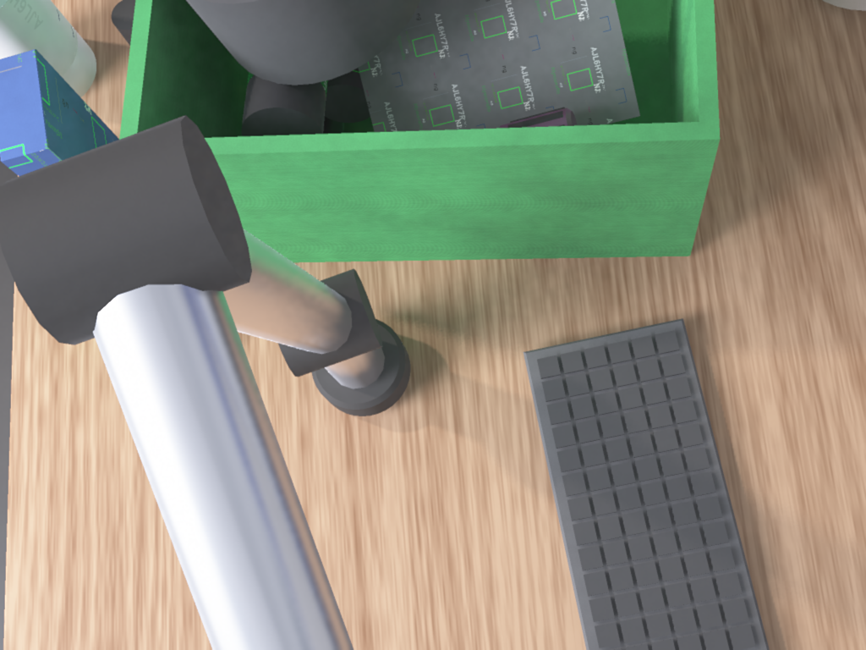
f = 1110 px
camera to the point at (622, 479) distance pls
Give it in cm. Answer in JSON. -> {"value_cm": 85.0}
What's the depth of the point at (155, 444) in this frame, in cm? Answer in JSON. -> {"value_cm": 36.0}
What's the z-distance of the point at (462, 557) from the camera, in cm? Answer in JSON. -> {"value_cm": 86.7}
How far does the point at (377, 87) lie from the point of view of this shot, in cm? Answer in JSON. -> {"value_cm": 86.7}
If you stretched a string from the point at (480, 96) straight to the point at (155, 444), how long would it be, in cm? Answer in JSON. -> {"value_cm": 55.7}
